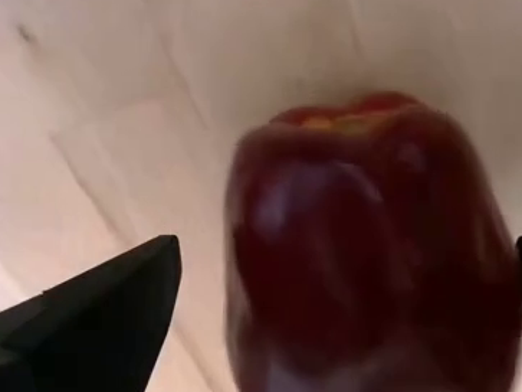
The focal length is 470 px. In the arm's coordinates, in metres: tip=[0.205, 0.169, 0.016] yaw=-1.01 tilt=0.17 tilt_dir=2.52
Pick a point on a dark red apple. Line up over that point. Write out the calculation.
Dark red apple: pixel (373, 268)
Spot straight below the gripper: (354, 259)
Gap right in the image ≈ 0.005 m
Gap up in the image ≈ 0.011 m
Image right, in the arm's axes = (cos(yaw), sin(yaw)) = (cos(-1.01), sin(-1.01)) = (0.532, -0.847)
Image up, in the arm's axes = (-sin(yaw), cos(yaw)) = (0.847, 0.532)
Move = gap right × image right + gap up × image up = 0.005 × (0.532, -0.847) + 0.011 × (0.847, 0.532) = (0.012, 0.002) m
Goal = tip + move = (0.205, 0.169) + (0.012, 0.002) = (0.217, 0.171) m
Length of the move = √(0.012² + 0.002²) = 0.012 m
Lined up before moving (within 0.02 m)? 0.012 < 0.02, so yes
